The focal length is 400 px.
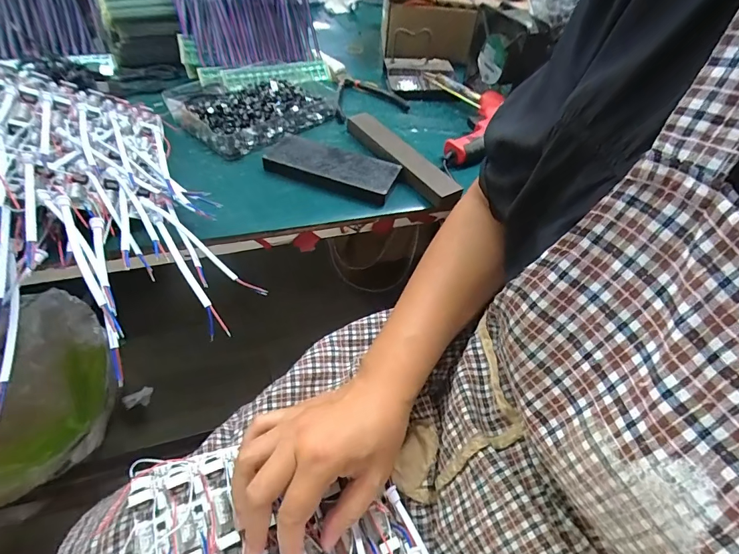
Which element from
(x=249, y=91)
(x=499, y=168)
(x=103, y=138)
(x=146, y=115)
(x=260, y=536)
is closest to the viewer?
(x=260, y=536)

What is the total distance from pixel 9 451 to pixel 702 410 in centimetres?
79.1

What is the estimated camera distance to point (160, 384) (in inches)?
38.90

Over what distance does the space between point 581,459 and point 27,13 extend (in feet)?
2.821

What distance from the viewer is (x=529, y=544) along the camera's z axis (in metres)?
0.243

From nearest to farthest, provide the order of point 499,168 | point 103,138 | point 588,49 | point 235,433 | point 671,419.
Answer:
point 671,419
point 588,49
point 499,168
point 235,433
point 103,138

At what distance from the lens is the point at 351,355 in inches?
16.95

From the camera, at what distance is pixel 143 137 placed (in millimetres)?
434

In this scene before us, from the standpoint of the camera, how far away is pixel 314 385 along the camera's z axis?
15.56 inches

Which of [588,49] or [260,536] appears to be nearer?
[588,49]

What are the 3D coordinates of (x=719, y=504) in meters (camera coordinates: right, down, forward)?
(0.131, 0.085, 0.149)

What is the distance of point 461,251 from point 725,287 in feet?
0.712

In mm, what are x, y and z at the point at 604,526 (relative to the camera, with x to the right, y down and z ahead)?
(116, 123, 196)

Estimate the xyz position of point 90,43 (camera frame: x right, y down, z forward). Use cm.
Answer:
(-43.9, -36.8, 62.4)

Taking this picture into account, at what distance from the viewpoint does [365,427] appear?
285 millimetres

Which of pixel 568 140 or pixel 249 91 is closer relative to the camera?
pixel 568 140

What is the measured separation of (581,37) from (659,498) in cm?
23.1

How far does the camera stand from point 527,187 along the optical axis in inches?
9.94

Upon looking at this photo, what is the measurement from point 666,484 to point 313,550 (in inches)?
9.15

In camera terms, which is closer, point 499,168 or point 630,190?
point 630,190

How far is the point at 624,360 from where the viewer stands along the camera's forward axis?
18.2 cm

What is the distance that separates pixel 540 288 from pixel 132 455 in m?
0.879

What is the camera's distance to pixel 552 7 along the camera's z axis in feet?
2.233
